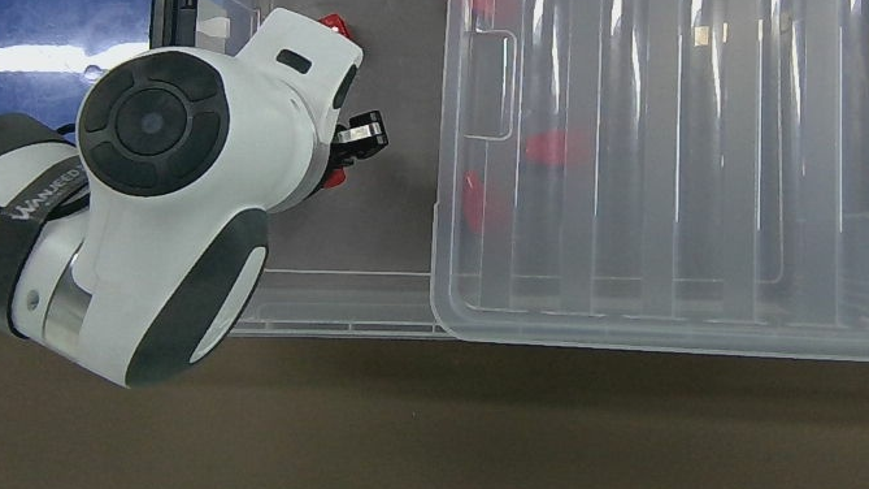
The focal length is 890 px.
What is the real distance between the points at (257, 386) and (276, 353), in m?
0.04
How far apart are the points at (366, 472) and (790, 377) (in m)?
0.40
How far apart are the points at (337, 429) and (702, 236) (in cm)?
39.5
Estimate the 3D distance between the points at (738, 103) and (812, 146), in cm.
6.4
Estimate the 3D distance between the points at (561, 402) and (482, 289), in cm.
22.1
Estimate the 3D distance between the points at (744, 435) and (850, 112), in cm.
33.1
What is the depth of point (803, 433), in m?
0.82
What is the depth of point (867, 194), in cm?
67.8
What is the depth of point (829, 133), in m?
0.68
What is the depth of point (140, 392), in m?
0.82
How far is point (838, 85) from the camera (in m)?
0.68
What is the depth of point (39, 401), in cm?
81.7
